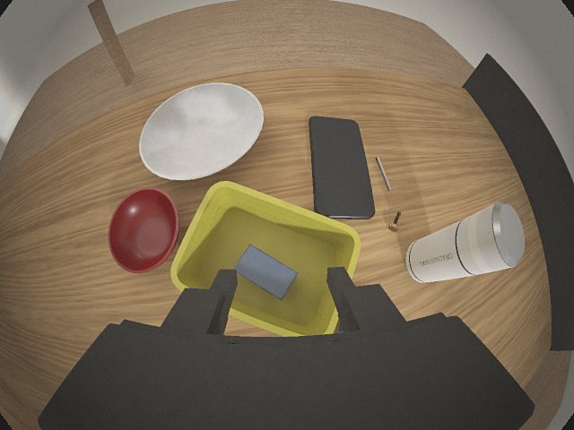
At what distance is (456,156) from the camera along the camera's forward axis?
29.1 centimetres

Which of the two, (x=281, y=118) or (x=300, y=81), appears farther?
(x=300, y=81)

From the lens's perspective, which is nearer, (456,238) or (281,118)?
(456,238)

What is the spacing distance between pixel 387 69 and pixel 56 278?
268.7 cm

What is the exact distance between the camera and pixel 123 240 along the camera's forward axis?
19.7cm

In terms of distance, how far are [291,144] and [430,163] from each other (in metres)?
0.214

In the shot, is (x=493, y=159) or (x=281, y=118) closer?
(x=281, y=118)

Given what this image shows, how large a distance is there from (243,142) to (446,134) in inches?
14.03

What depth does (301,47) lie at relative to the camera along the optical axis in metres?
1.776

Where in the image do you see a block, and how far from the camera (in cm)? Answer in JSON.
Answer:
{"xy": [265, 271], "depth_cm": 18.0}

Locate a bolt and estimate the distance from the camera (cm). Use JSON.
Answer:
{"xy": [393, 226], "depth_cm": 22.6}

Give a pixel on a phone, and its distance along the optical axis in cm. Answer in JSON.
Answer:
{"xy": [339, 169], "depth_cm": 24.9}

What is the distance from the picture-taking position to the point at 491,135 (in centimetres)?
33.6

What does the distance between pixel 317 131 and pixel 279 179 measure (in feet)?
0.281

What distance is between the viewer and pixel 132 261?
0.623 ft

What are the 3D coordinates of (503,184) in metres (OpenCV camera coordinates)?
(0.451, -0.064, 0.287)

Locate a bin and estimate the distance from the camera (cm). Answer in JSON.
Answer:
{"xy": [280, 237], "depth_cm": 22.3}

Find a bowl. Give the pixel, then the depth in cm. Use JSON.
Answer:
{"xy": [143, 230], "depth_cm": 21.3}

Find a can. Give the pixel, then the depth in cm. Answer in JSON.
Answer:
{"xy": [469, 246], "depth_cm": 12.6}

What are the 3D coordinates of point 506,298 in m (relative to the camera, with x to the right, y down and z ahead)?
(0.368, 0.141, 0.210)

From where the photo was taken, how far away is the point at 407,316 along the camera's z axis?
0.203 meters

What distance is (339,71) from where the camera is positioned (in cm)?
33.6

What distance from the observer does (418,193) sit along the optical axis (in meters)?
0.257
